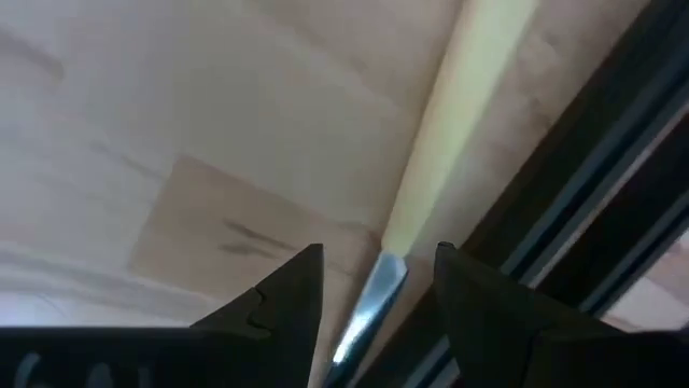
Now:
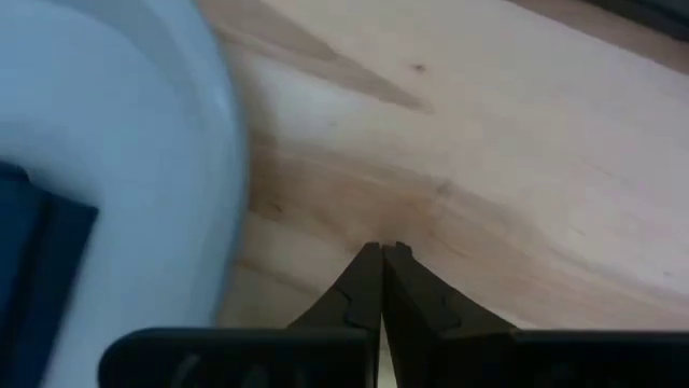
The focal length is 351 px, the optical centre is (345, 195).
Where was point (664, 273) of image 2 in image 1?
out of view
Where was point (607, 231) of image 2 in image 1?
out of view
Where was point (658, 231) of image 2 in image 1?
out of view
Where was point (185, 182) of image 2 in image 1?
out of view
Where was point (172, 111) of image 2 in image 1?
out of view
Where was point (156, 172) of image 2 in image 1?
out of view
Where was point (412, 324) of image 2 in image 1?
on the gripper
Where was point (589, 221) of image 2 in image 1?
out of view
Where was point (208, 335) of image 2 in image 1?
on the gripper
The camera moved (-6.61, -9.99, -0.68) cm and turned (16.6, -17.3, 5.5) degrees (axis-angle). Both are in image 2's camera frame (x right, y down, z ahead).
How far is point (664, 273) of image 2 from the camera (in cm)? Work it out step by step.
Same point in image 1: out of view, so can't triangulate
Depth by eye ≈ 9.7 cm
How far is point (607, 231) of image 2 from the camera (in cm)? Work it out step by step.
Same point in image 1: out of view, so can't triangulate
Depth by eye ≈ 9.6 cm
